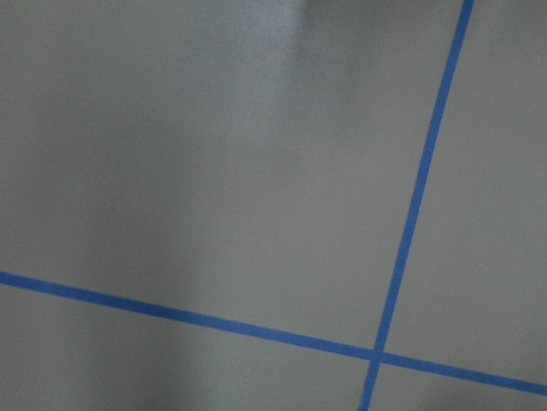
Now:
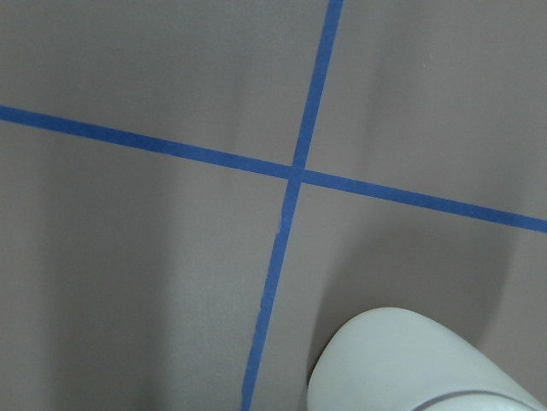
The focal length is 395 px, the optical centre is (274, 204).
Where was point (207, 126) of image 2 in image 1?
[310, 319]
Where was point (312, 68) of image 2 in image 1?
[392, 275]
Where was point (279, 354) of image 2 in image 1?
out of view
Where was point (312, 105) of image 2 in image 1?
[392, 303]
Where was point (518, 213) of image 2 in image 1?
out of view
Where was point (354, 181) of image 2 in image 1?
[424, 363]
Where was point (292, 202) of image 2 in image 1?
[374, 380]
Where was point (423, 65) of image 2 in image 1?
[476, 272]
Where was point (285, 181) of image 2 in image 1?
[368, 361]
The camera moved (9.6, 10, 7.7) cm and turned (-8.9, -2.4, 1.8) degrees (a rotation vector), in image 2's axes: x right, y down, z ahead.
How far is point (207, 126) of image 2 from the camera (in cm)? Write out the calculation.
Match in image 1: (310, 319)
Lens distortion: small
Without the rotation = (310, 319) rotated by (8.9, 2.4, -1.8) degrees = (328, 254)
Parallax in y = 254 - 126 = 128 px
Pixels from centre = 254 - 204 = 50 px
Depth = (focal length · move down - pixels from centre · move ahead) / parallax = (395 · 10 - 50 · 7.7) / 128 = (3950 - 385) / 128 = 3565 / 128 = 27.9 cm
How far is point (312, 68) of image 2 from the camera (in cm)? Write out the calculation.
Match in image 1: (392, 275)
Lens distortion: small
Without the rotation = (392, 275) rotated by (8.9, 2.4, -1.8) degrees = (410, 209)
Parallax in y = 209 - 68 = 141 px
Pixels from centre = 209 - 204 = 5 px
Depth = (focal length · move down - pixels from centre · move ahead) / parallax = (395 · 10 - 5 · 7.7) / 141 = (3950 - 38.5) / 141 = 3911.5 / 141 = 27.7 cm
